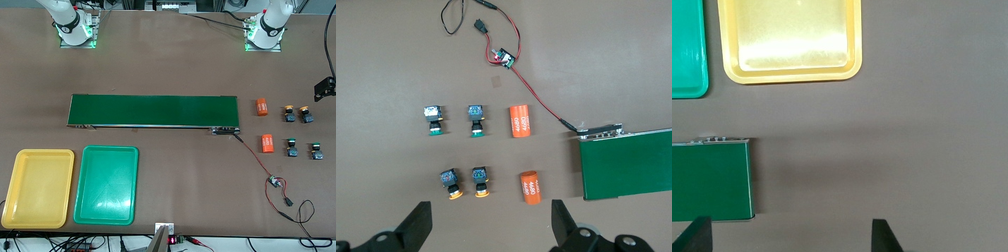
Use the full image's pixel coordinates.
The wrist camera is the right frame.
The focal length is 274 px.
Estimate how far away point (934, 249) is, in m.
0.607
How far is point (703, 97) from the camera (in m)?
0.555
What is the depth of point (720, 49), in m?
0.540
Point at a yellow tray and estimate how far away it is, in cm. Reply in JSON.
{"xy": [789, 19], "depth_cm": 53.2}
